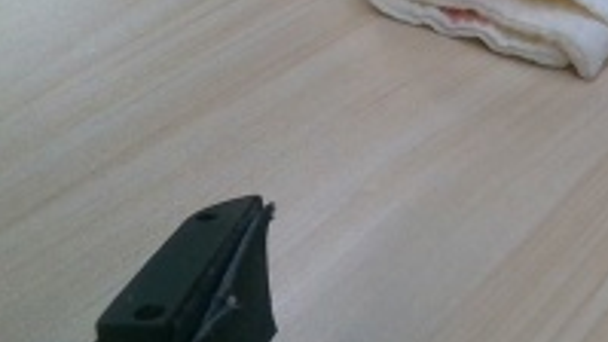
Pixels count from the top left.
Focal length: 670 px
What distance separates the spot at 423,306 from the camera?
6.3 in
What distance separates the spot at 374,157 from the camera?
7.3 in
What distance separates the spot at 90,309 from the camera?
6.0 in
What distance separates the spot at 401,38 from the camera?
8.4 in
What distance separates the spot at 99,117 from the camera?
7.2 in
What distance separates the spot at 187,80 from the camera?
7.6 in
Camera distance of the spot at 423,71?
8.1 in
